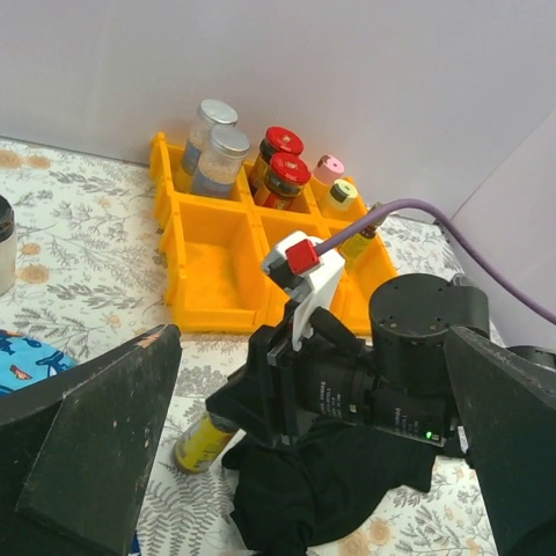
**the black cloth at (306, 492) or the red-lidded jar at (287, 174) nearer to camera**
the black cloth

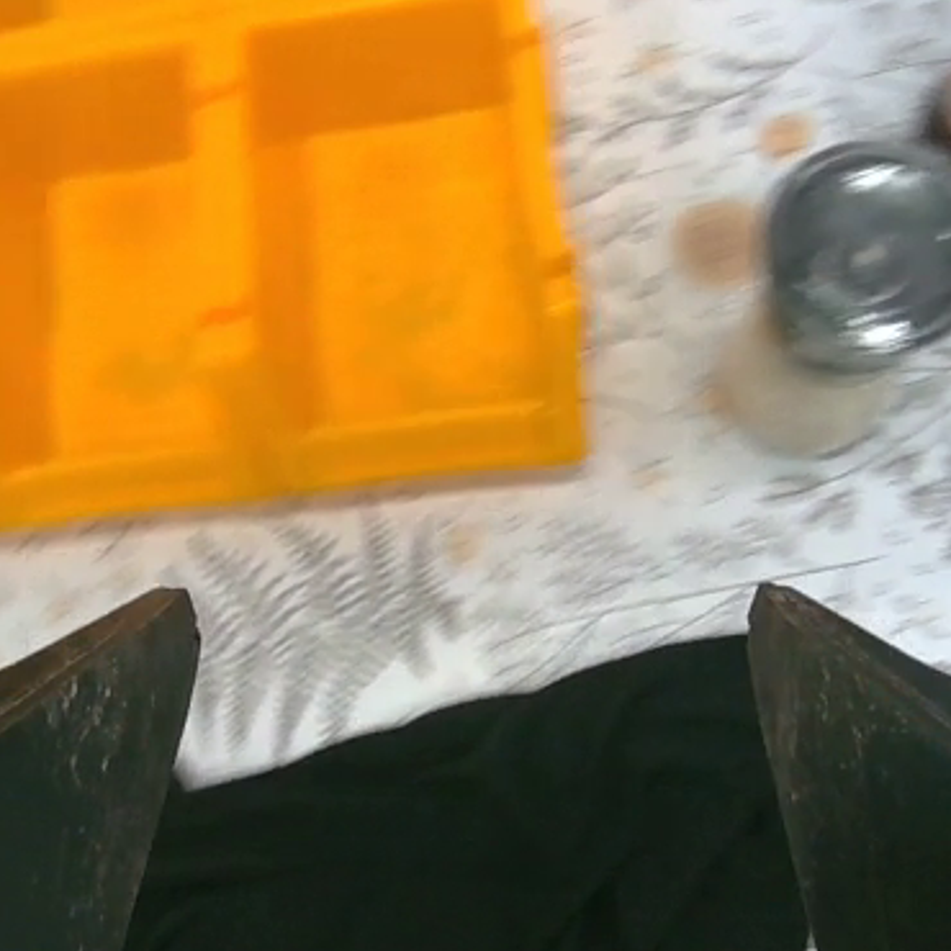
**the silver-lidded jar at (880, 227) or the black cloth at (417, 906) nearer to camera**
the silver-lidded jar

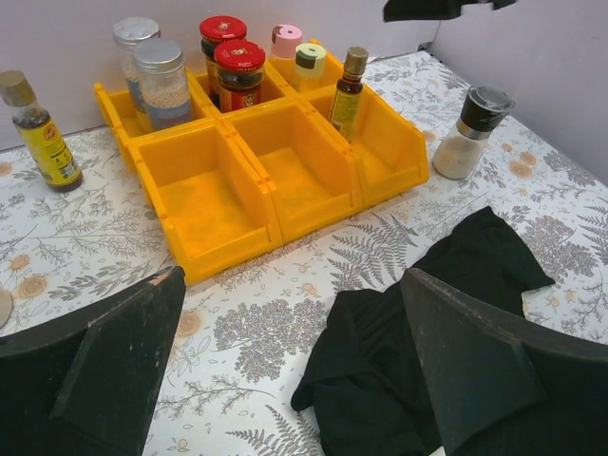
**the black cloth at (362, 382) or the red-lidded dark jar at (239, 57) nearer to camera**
the black cloth

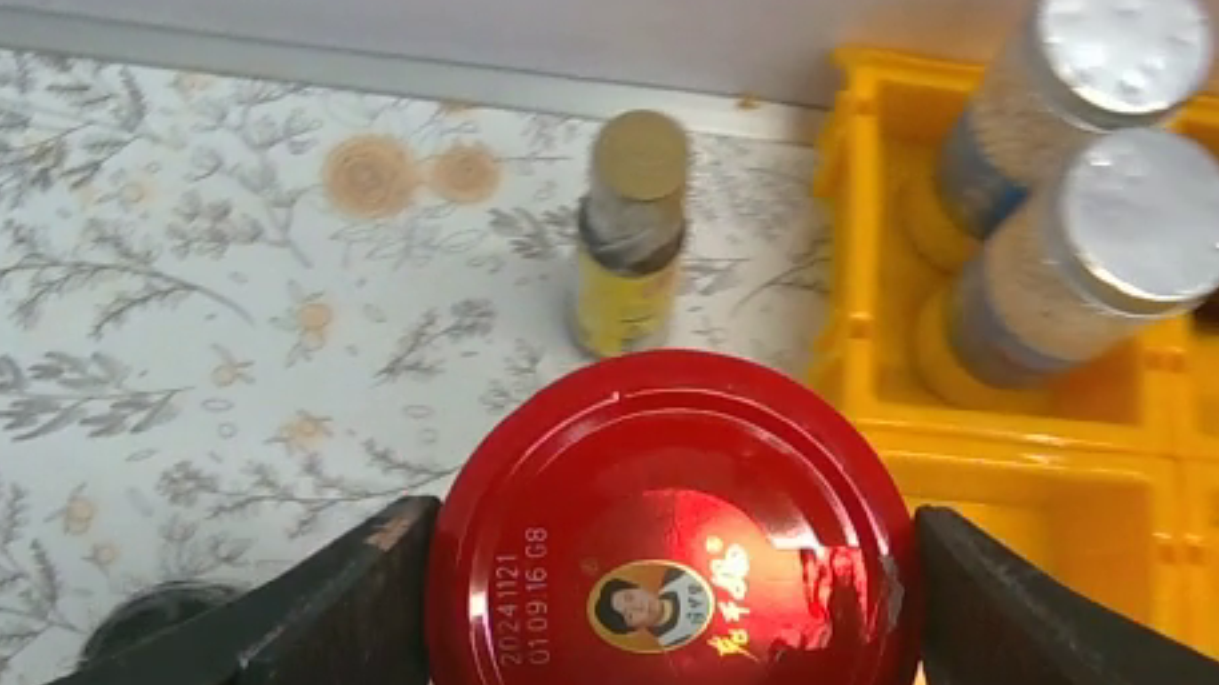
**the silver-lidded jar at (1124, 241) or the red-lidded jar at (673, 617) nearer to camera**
the red-lidded jar

